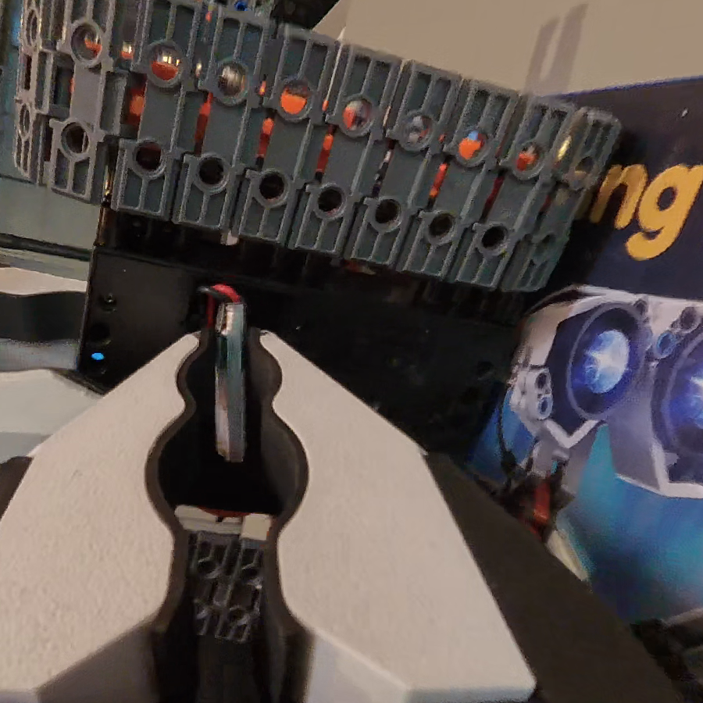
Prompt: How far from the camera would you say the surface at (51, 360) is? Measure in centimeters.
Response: About 17.9 centimeters

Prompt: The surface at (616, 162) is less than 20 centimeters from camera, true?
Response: Yes

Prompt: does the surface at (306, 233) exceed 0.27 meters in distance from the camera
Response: No

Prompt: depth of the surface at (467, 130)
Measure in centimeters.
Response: About 14.5 centimeters

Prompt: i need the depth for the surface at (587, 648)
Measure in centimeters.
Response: About 7.2 centimeters

